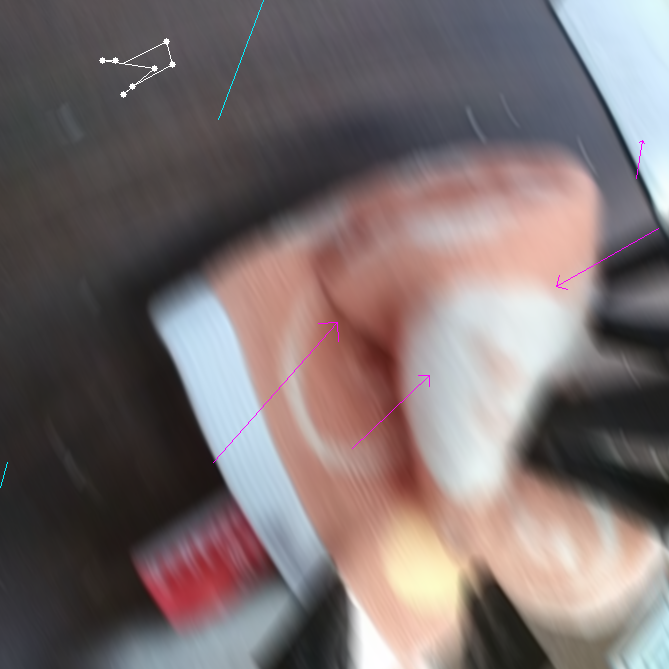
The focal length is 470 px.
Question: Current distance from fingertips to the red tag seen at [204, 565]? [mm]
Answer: 46 mm

